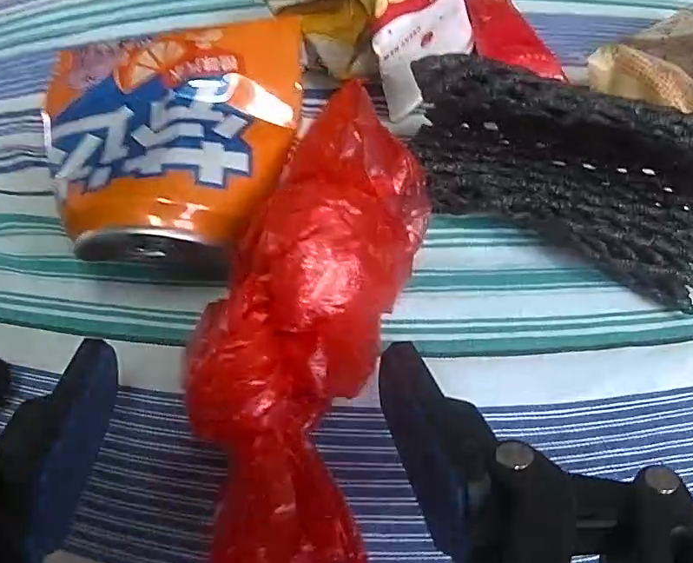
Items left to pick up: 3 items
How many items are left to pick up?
There are 3 items left to pick up.
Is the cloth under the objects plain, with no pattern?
No, it is striped.
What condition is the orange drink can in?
The can is crushed.
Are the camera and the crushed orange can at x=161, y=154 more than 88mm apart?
Yes
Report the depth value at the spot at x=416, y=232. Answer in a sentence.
The photo places the spot at x=416, y=232 at a depth of 135mm.
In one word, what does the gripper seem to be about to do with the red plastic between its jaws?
Grasp
